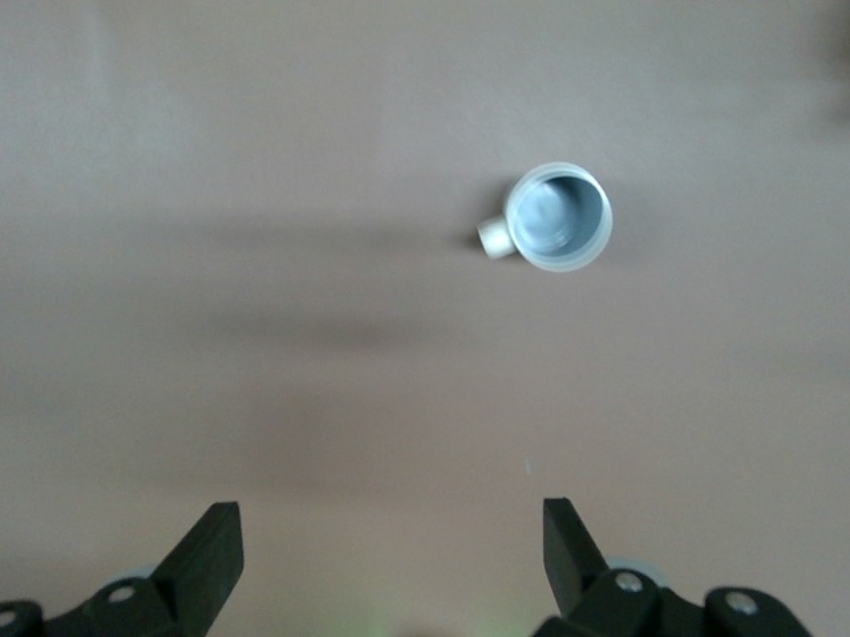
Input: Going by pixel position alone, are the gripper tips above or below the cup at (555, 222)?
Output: Below
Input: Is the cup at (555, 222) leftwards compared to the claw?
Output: Nope
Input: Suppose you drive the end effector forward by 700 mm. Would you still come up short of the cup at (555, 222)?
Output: Nope
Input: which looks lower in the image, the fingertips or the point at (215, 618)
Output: The point at (215, 618)
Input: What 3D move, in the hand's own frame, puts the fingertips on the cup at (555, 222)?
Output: Right 142 mm; up 117 mm; forward 364 mm
